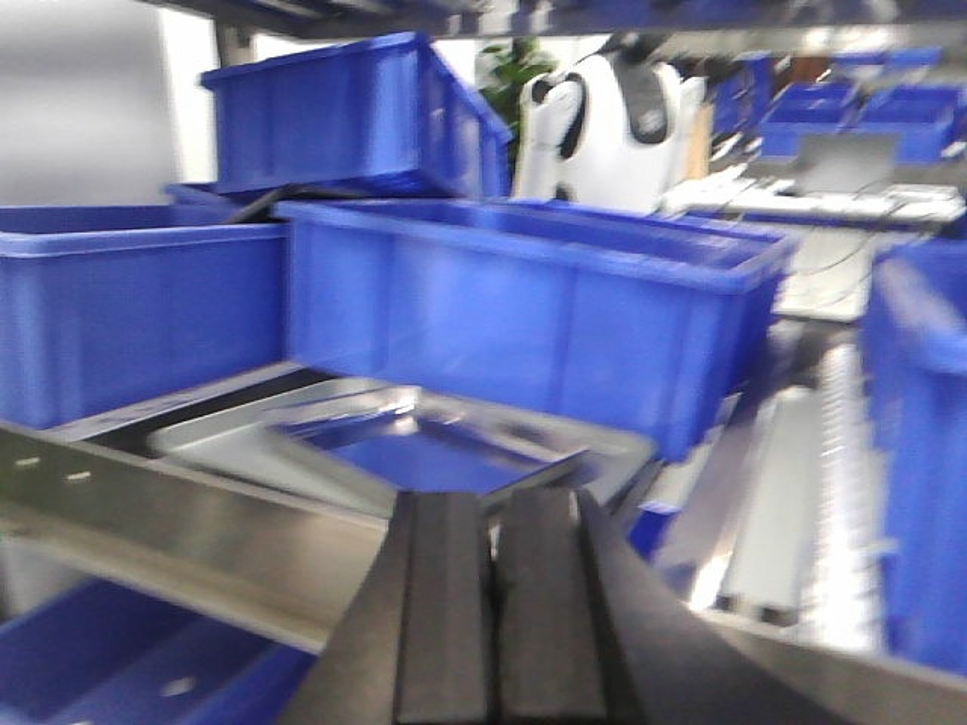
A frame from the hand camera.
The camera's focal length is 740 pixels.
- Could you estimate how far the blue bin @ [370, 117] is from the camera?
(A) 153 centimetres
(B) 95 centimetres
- B
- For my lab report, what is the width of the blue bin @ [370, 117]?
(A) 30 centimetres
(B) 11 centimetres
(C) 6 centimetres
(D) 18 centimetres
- D
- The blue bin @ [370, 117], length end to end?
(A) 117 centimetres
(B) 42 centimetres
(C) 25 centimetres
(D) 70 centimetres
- B
